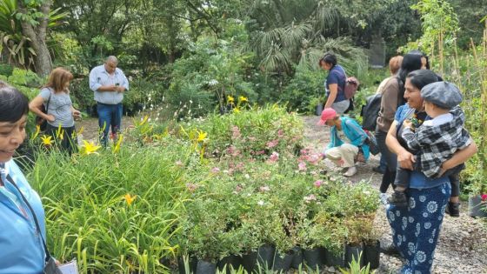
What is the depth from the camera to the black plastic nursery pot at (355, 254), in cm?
313.1
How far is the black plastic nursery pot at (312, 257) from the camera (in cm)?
311.7
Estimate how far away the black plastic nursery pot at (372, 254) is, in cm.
319.7
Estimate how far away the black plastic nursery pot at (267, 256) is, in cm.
302.9
